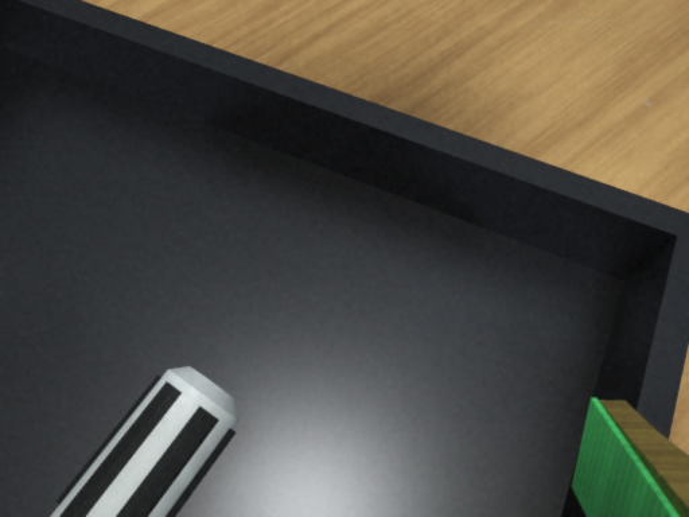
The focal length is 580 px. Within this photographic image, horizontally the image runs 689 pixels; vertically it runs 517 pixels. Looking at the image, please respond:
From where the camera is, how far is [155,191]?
0.152 metres

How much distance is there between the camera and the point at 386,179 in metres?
0.147

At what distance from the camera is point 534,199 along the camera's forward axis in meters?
0.128

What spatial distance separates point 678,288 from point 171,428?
102 mm

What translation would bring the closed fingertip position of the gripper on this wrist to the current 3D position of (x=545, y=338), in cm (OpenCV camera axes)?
(5.9, -0.8, 4.9)

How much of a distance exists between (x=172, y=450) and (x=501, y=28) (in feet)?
0.496

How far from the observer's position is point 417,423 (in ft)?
0.420

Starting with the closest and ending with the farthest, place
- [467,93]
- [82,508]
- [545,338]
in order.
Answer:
[82,508] < [545,338] < [467,93]

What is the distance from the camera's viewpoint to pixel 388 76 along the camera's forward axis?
0.171 meters

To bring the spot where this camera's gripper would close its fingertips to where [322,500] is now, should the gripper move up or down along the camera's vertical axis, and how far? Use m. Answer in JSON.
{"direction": "down", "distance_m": 0.024}

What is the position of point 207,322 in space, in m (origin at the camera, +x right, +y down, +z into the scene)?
(-0.033, 0.015, 0.138)

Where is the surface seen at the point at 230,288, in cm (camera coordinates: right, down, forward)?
(-2.8, 0.7, 14.1)

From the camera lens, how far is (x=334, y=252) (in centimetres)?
14.5

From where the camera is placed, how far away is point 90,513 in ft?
0.340

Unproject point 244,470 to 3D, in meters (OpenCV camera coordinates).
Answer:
(-0.022, 0.046, 0.124)

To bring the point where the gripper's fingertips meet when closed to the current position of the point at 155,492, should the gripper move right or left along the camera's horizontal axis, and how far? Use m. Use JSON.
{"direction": "left", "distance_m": 0.023}

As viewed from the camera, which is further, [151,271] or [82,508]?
[151,271]

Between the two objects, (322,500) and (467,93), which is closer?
(322,500)

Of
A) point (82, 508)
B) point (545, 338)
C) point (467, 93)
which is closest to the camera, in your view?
point (82, 508)

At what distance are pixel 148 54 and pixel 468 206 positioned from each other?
0.287ft

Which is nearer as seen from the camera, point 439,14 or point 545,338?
point 545,338

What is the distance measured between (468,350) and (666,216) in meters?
0.051

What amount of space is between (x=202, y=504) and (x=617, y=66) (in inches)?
6.44

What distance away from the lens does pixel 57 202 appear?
0.151m

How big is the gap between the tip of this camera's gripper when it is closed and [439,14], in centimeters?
14.6

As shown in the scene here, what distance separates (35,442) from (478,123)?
13.7cm

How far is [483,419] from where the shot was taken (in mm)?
128
